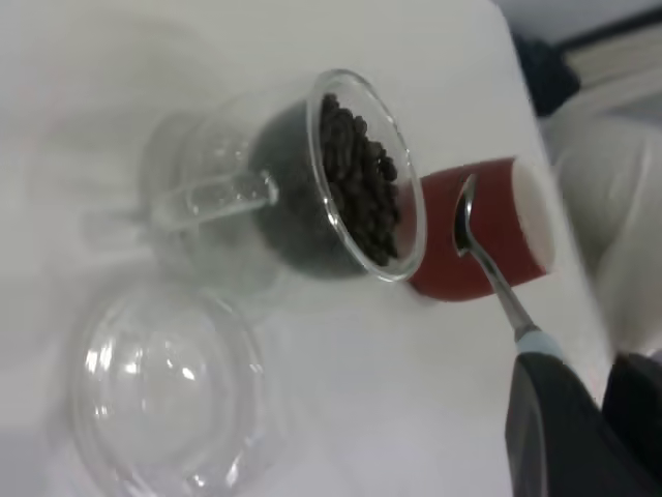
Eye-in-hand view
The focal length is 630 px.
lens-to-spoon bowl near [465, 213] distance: 39.4 cm
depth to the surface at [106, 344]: 22.2 cm
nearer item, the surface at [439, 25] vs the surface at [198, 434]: the surface at [198, 434]
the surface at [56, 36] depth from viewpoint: 23.3 cm
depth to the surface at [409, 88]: 52.0 cm
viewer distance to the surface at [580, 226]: 97.5 cm
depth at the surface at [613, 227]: 95.4 cm
